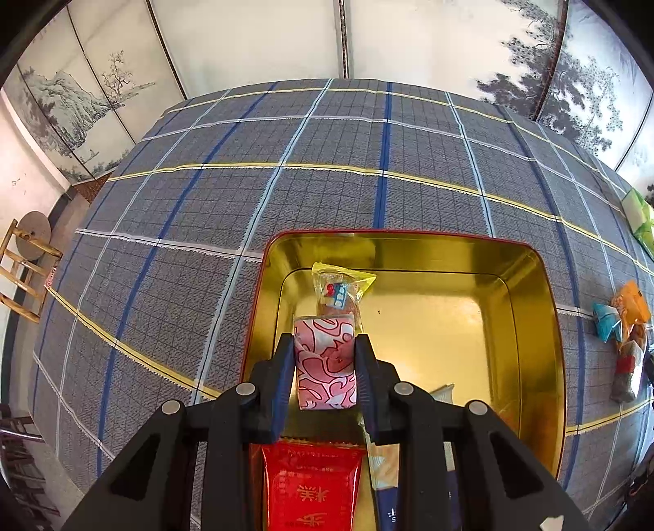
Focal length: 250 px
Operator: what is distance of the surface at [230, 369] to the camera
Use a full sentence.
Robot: In camera coordinates, the surface at [230, 369] has a depth of 16cm.
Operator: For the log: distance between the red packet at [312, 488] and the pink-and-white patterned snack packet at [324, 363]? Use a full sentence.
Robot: As the crow flies, the red packet at [312, 488] to the pink-and-white patterned snack packet at [324, 363] is 8cm.
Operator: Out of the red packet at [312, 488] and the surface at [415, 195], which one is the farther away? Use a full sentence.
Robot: Checking the red packet at [312, 488] against the surface at [415, 195], the farther from the camera turns out to be the surface at [415, 195].
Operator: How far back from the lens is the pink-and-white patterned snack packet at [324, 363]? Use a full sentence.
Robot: As far as I can tell, the pink-and-white patterned snack packet at [324, 363] is 11cm from the camera.
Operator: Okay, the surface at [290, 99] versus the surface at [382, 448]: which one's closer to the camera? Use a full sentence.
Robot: Comparing how far the surface at [290, 99] and the surface at [382, 448] are from the camera, the nearer is the surface at [382, 448].
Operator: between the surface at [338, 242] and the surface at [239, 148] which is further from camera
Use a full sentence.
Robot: When the surface at [338, 242] and the surface at [239, 148] are compared by camera distance, the farther is the surface at [239, 148].
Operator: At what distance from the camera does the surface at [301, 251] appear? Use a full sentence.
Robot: The distance from the camera to the surface at [301, 251] is 15cm.
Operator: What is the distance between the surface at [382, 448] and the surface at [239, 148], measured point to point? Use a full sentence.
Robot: Measured in 3D, the distance from the surface at [382, 448] to the surface at [239, 148] is 33cm.
